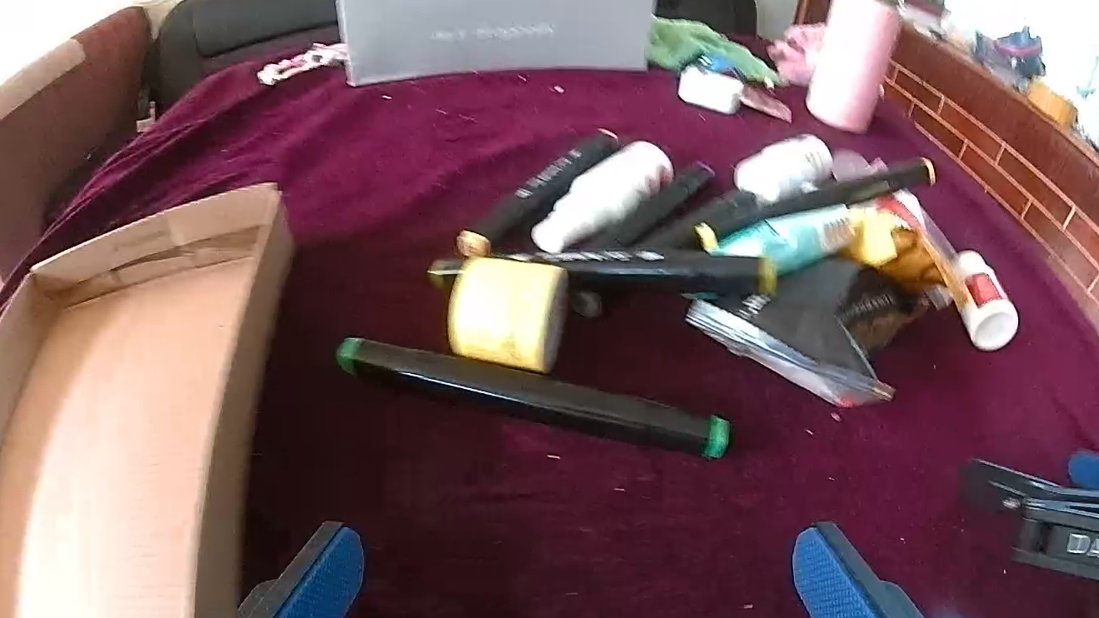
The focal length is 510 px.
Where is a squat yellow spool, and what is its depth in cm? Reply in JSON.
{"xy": [506, 316], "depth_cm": 17.6}
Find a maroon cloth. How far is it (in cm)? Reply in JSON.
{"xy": [571, 570], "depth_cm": 14.8}
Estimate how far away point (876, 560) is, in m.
0.151
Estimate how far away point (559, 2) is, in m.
0.354
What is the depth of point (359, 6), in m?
0.321
